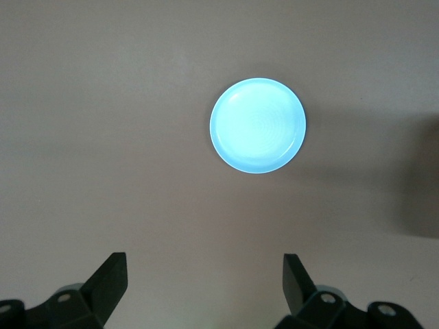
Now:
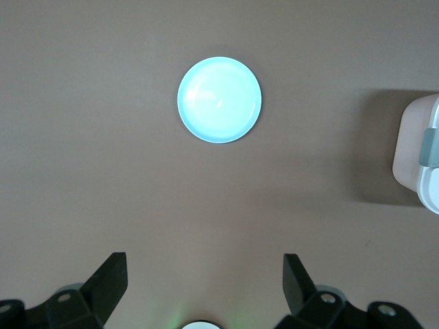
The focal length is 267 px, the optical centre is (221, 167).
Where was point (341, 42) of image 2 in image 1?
[402, 59]
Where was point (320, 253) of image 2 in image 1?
[360, 286]
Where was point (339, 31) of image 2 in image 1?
[402, 46]
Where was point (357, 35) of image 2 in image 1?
[423, 51]
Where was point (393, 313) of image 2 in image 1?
on the gripper
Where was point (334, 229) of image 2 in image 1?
[377, 263]
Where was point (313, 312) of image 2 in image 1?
on the gripper
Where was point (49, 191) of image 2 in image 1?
[71, 217]
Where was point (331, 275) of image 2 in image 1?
hidden
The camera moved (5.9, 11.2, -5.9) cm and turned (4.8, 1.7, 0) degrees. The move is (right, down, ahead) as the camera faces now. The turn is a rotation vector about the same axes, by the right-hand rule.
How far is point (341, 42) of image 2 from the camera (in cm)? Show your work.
Same point in image 1: (402, 59)
Lens distortion: small
Without the rotation = (402, 59) rotated by (-4.8, -1.7, 0) degrees = (386, 86)
Disparity in x = 386 - 341 = 45 px
Pixels from centre = 386 - 221 = 165 px
Depth = (focal length * move right - pixels from centre * move ahead) / disparity = (267 * 5.9 - 165 * (-5.9)) / 45 = (1575.3 - (-973.5)) / 45 = 2548.8 / 45 = 56.6 cm
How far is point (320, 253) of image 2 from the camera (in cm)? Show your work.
Same point in image 1: (360, 286)
Lens distortion: small
Without the rotation = (360, 286) rotated by (-4.8, -1.7, 0) degrees = (356, 312)
Disparity in y = 312 - 253 = 59 px
Pixels from centre = 312 - 167 = 145 px
Depth = (focal length * move down - pixels from centre * move ahead) / disparity = (267 * 11.2 - 145 * (-5.9)) / 59 = (2990.4 - (-855.5)) / 59 = 3845.9 / 59 = 65.2 cm
